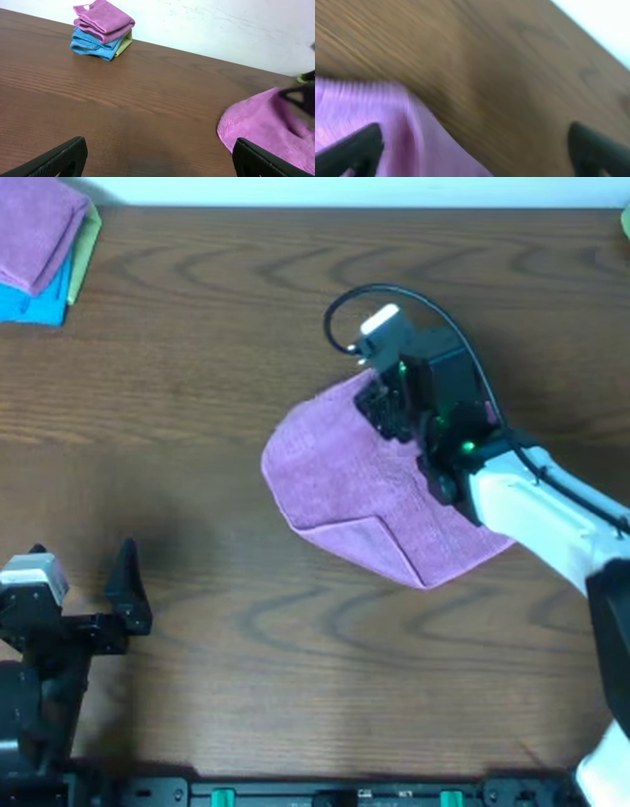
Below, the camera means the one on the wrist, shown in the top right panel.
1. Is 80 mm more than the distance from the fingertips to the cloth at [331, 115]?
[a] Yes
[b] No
[b]
